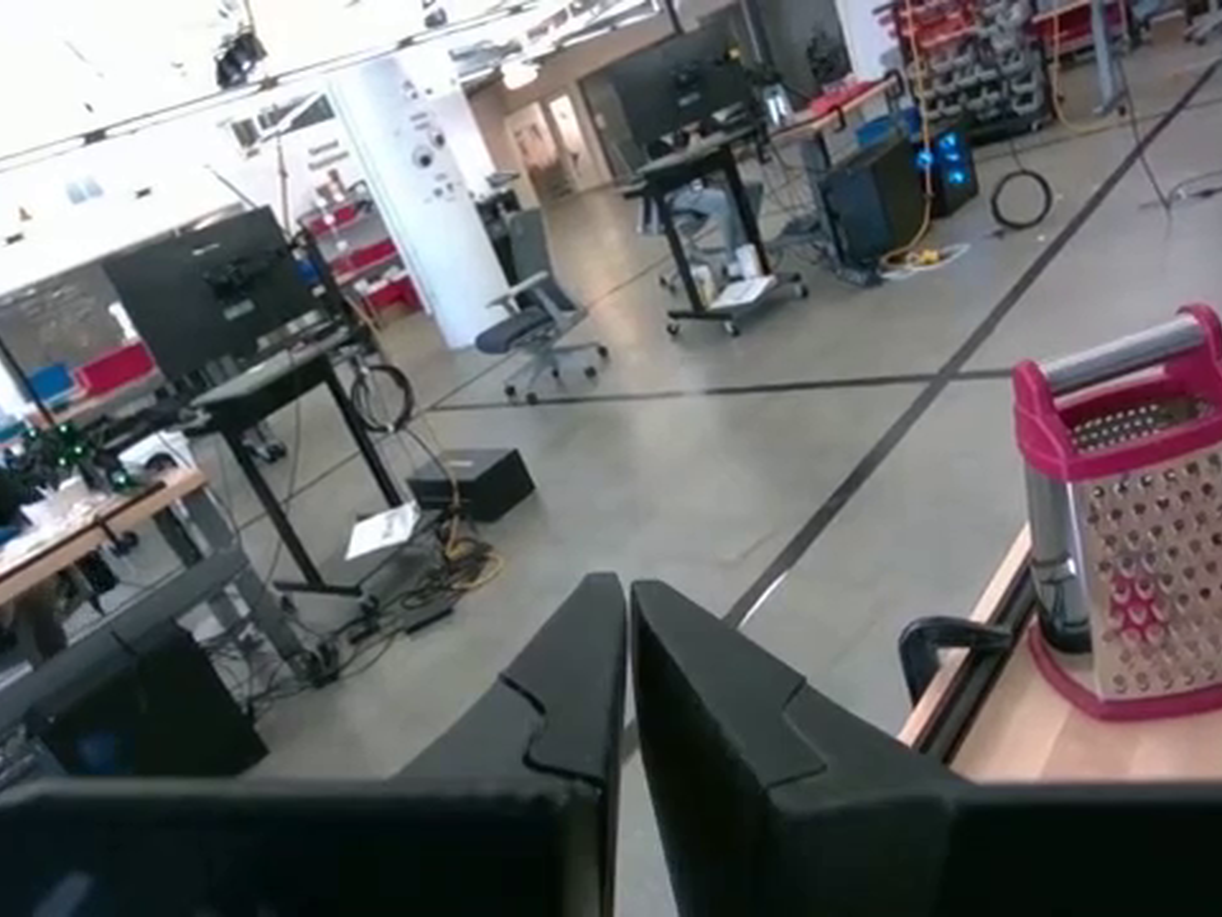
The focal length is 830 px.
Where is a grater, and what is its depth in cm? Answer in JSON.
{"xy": [1167, 638], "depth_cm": 51.8}
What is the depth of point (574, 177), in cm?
587.8
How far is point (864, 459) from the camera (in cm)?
272.5
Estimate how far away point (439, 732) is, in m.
2.35
